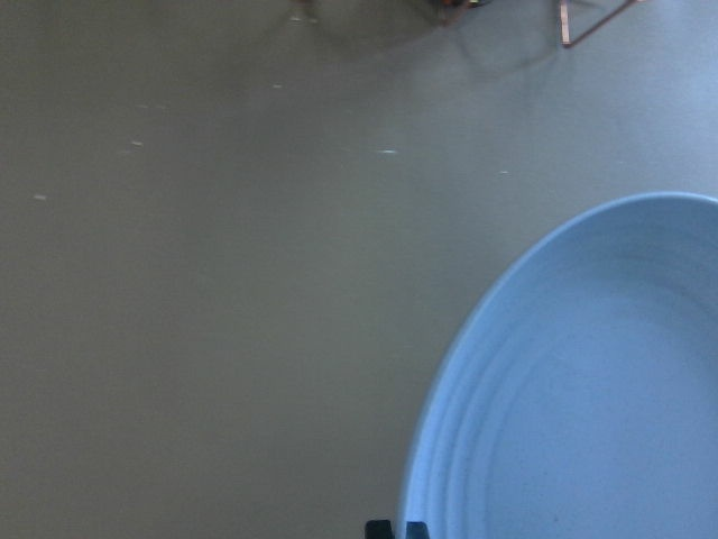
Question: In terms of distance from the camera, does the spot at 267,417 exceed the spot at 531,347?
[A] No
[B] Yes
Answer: [B] Yes

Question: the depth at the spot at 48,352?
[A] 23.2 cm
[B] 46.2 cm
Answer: [A] 23.2 cm

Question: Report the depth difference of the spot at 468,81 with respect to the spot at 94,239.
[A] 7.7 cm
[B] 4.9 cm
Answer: [A] 7.7 cm

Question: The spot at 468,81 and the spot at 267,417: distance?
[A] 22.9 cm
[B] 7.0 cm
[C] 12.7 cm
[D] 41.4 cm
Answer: [A] 22.9 cm

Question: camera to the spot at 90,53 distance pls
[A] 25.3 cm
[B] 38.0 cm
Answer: [A] 25.3 cm

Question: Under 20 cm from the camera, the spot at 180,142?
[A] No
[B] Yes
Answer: [A] No

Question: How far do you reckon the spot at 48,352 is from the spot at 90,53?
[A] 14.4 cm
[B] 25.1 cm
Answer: [A] 14.4 cm

